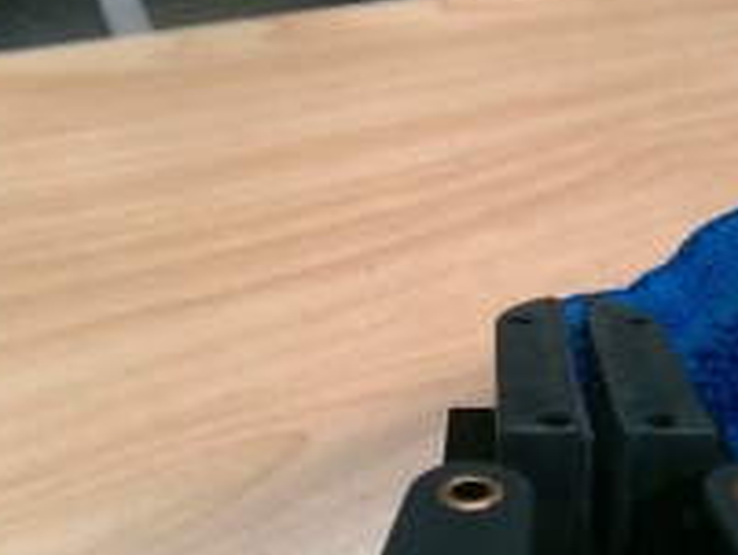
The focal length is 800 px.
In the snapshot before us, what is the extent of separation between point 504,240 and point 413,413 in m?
0.07

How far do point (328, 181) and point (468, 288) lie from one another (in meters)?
0.06

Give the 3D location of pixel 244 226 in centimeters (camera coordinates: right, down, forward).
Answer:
(-3.5, -1.4, 23.8)

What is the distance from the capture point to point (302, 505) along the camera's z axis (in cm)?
18.0

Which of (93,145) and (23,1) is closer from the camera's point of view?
(93,145)

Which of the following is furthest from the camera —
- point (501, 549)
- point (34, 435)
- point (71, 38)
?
point (71, 38)

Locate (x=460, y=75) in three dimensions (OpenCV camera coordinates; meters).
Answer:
(0.035, -0.075, 0.299)

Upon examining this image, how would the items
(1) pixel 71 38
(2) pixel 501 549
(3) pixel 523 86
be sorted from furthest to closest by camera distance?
1. (1) pixel 71 38
2. (3) pixel 523 86
3. (2) pixel 501 549

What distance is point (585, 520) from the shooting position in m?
0.08

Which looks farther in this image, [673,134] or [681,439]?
[673,134]

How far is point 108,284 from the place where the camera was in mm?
221

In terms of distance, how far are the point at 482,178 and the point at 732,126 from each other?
0.11 metres

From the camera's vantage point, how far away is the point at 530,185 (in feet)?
0.85

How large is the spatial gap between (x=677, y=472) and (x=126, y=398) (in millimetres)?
151

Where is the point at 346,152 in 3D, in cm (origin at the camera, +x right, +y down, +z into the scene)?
(-0.6, -4.0, 26.4)

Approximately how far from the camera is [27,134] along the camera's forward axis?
0.851ft

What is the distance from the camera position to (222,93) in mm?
280

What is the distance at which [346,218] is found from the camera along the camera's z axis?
24.3cm

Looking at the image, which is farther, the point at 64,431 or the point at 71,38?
the point at 71,38

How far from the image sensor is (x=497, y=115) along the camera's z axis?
28.4 cm

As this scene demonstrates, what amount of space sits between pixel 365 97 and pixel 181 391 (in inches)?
5.20

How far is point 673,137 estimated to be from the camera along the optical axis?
28.3cm

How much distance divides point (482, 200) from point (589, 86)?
0.08 meters
